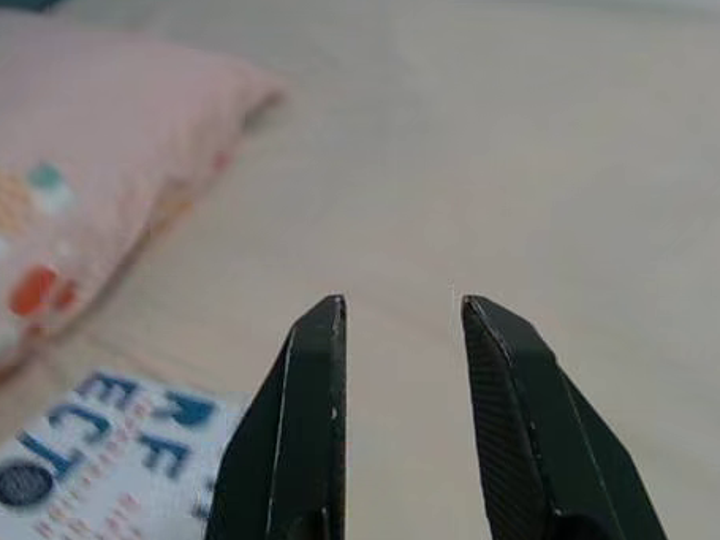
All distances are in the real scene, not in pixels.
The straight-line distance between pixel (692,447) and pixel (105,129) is 519 mm.
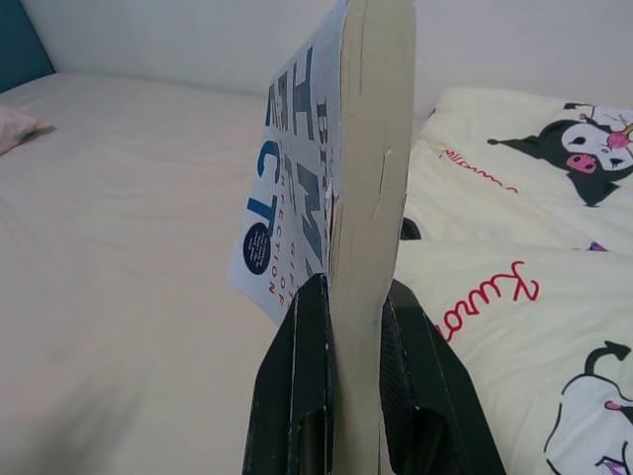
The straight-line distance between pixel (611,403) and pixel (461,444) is 344 mm.
